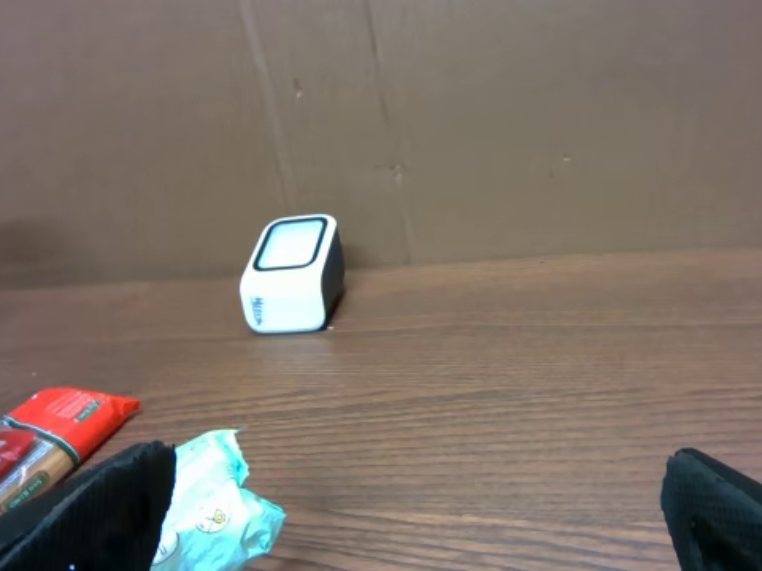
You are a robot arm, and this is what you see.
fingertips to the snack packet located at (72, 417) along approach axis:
0.248 metres
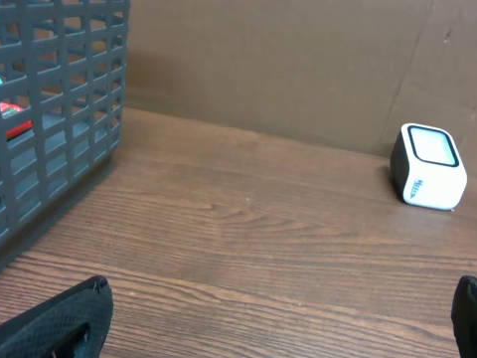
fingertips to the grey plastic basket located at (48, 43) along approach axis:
0.190 metres
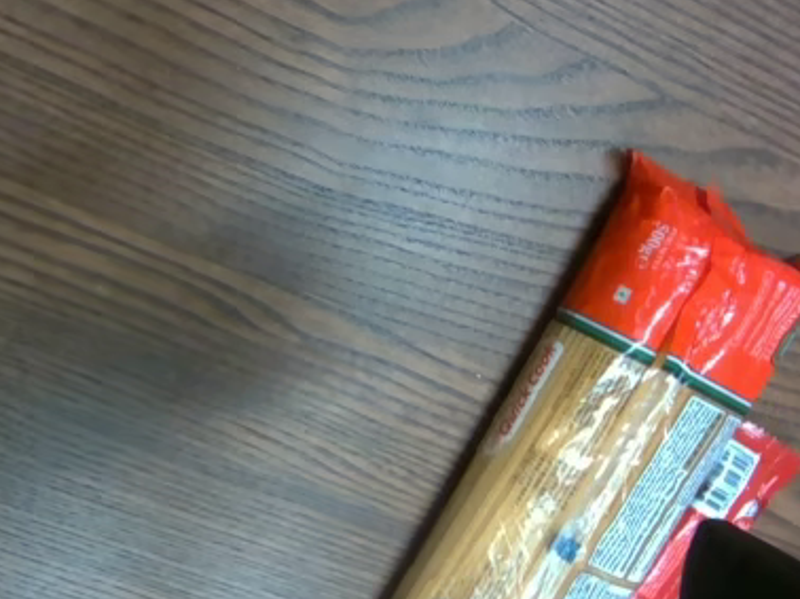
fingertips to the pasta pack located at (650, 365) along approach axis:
0.144 metres
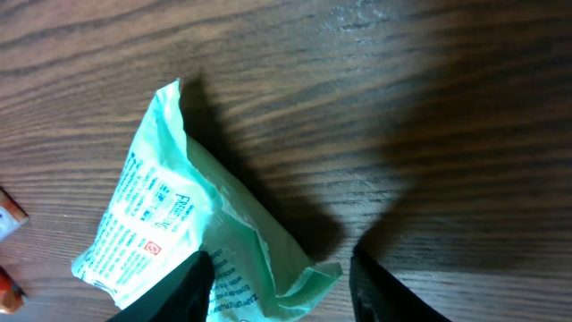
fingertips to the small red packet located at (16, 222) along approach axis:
0.069 metres
